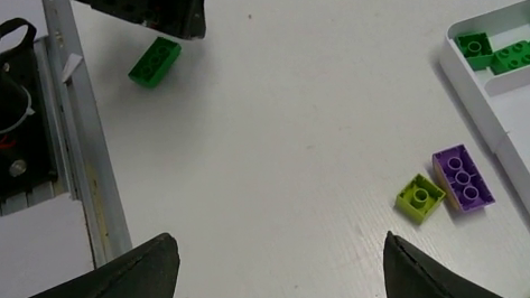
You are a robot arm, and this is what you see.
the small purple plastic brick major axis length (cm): 6.3
